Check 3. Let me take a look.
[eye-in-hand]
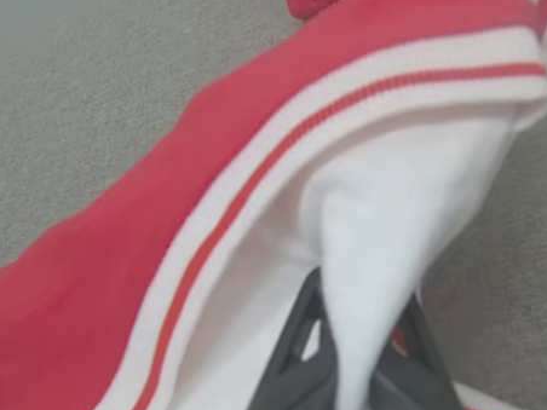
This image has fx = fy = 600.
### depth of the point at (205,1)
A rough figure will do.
29 centimeters, roughly.

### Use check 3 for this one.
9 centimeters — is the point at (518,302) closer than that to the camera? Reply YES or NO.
NO

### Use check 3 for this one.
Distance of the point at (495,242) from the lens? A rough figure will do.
Approximately 15 centimeters.

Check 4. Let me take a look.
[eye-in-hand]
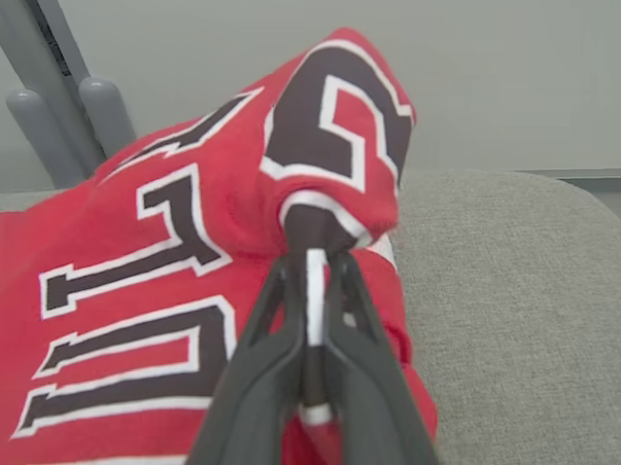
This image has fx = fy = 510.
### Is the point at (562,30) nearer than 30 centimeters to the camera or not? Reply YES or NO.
NO

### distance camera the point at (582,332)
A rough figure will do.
About 22 centimeters from the camera.

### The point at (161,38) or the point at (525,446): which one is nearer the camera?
The point at (525,446) is in front.

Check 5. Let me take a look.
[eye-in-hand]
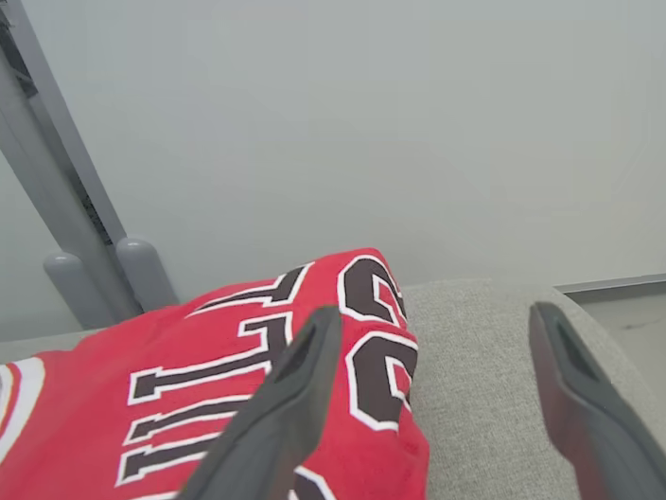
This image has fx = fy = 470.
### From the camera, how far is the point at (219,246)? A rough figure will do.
It's 63 centimeters away.

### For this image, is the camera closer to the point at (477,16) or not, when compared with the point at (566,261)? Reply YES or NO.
YES

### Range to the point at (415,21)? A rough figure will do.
The camera is 47 centimeters from the point at (415,21).

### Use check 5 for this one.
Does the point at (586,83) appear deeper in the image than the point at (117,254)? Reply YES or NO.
NO

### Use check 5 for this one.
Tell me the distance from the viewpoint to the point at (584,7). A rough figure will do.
46 centimeters, roughly.

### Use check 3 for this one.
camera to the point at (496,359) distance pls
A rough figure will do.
The camera is 14 centimeters from the point at (496,359).

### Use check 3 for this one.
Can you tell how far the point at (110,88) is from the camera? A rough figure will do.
About 30 centimeters from the camera.

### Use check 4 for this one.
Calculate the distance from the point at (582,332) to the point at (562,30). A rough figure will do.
My estimate is 41 centimeters.

